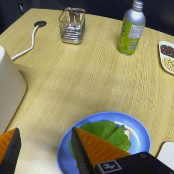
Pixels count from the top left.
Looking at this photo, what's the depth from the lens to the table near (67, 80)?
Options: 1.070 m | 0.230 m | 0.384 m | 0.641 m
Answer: 0.384 m
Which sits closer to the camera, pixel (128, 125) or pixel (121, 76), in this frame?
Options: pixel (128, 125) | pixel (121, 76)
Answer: pixel (128, 125)
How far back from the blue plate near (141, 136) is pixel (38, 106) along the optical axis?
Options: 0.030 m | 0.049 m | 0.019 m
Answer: 0.049 m
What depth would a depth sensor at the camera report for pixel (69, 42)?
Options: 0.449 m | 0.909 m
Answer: 0.449 m
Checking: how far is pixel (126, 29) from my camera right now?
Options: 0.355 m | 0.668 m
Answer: 0.355 m
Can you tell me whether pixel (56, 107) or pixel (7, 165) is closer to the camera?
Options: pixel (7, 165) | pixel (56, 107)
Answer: pixel (7, 165)
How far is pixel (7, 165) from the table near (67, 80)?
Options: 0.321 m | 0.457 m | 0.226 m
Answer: 0.321 m
